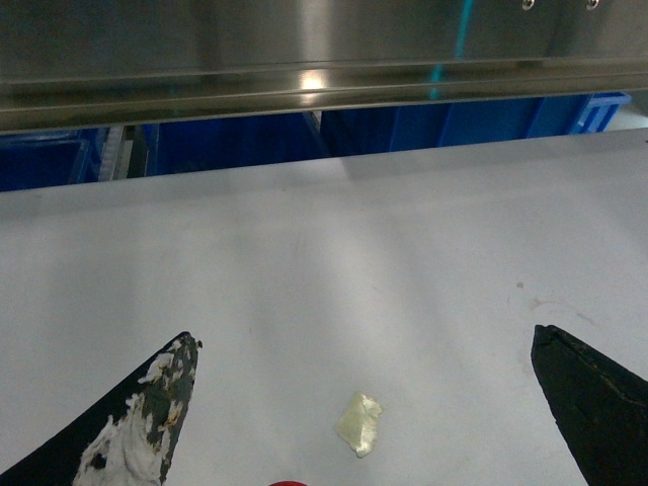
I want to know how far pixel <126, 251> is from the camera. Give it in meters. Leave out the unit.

0.310

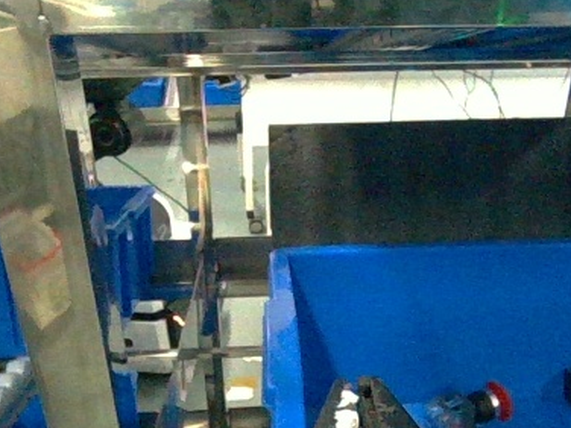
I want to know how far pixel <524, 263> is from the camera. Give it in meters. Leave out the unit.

0.569

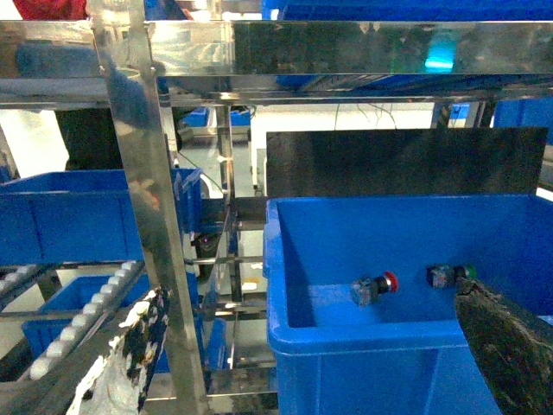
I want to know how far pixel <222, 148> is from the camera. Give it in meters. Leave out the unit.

1.000

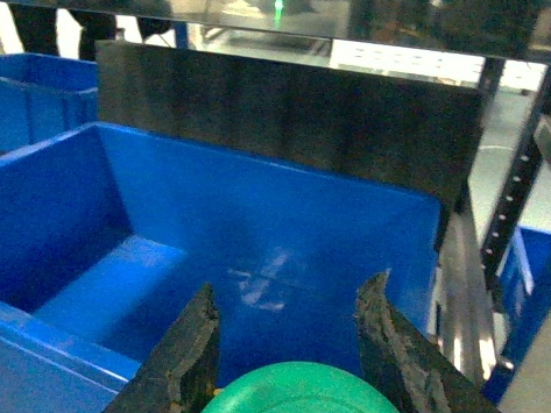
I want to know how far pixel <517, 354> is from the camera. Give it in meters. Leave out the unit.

0.294

